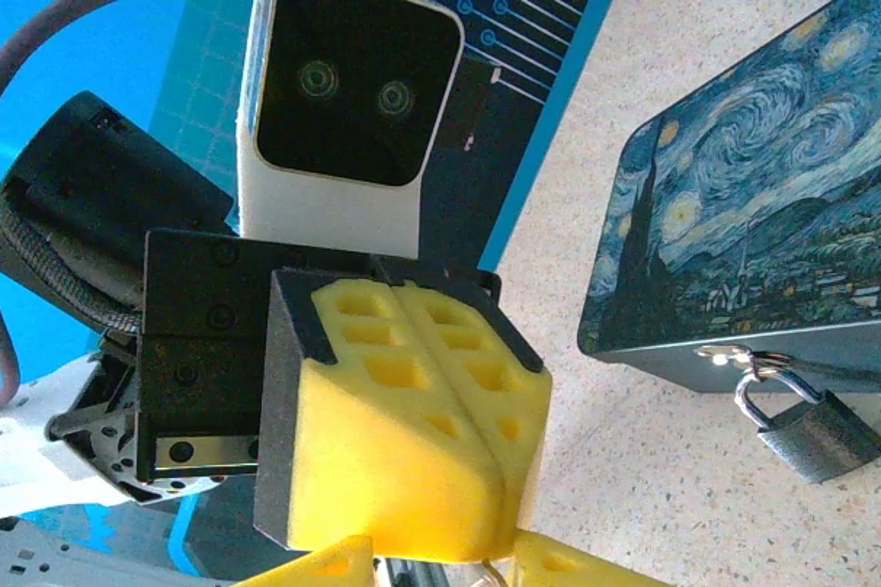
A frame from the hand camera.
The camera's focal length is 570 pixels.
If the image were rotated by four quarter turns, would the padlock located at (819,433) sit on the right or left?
right

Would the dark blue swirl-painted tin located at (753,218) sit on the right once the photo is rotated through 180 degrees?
no

